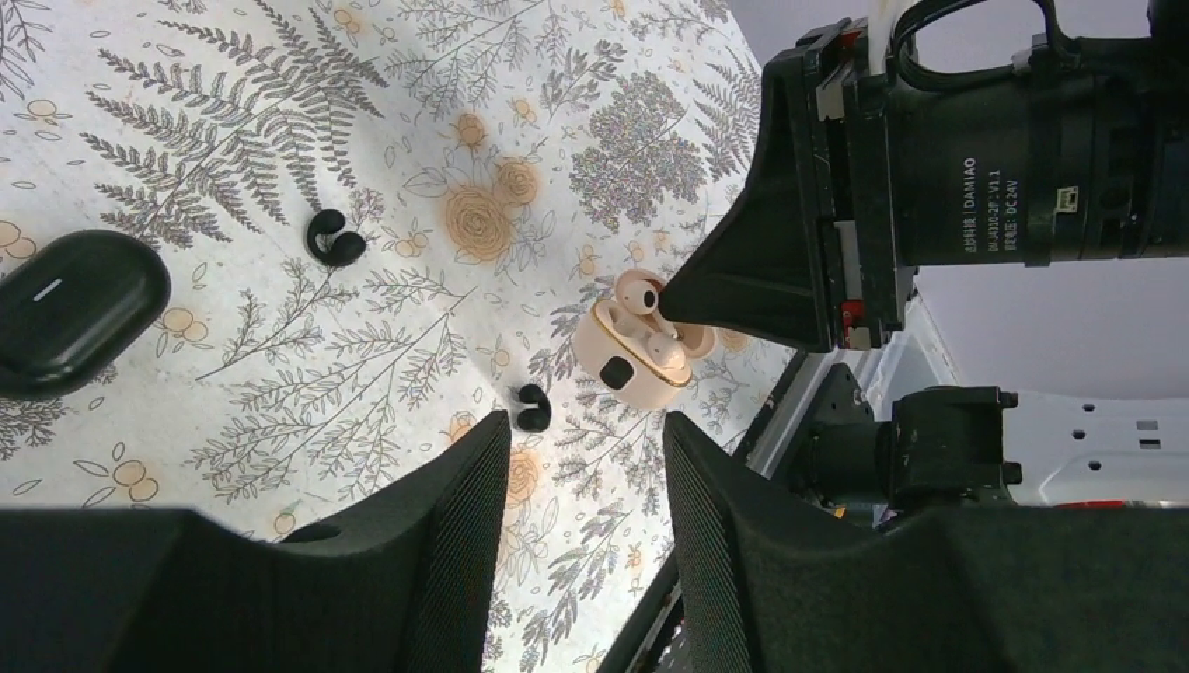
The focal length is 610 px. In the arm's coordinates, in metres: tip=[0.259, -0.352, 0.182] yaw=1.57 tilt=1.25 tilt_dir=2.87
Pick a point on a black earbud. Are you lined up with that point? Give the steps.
Black earbud: at (328, 223)
Spot straight below the gripper: (361, 462)
Gap right in the image ≈ -0.031 m
Gap up in the image ≈ 0.107 m
Image right, in the arm's axes = (cos(yaw), sin(yaw)) = (cos(1.57), sin(1.57)) = (0.001, 1.000)
Image up, in the arm's axes = (-sin(yaw), cos(yaw)) = (-1.000, 0.001)
Move = gap right × image right + gap up × image up = -0.031 × (0.001, 1.000) + 0.107 × (-1.000, 0.001) = (-0.107, -0.031) m
Goal = tip + move = (0.259, -0.352) + (-0.107, -0.031) = (0.152, -0.383) m
Length of the move = √((-0.107)² + (-0.031)²) = 0.111 m
Lined up (within 0.02 m)? 0.111 ≥ 0.02, so no
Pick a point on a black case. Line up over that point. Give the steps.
Black case: at (84, 297)
Spot straight below the gripper: (361, 462)
Gap right in the image ≈ -0.109 m
Gap up in the image ≈ 0.049 m
Image right, in the arm's axes = (cos(yaw), sin(yaw)) = (cos(1.57), sin(1.57)) = (0.001, 1.000)
Image up, in the arm's axes = (-sin(yaw), cos(yaw)) = (-1.000, 0.001)
Move = gap right × image right + gap up × image up = -0.109 × (0.001, 1.000) + 0.049 × (-1.000, 0.001) = (-0.049, -0.109) m
Goal = tip + move = (0.259, -0.352) + (-0.049, -0.109) = (0.210, -0.461) m
Length of the move = √((-0.049)² + (-0.109)²) = 0.120 m
Lined up already (within 0.02 m)? 0.120 ≥ 0.02, so no
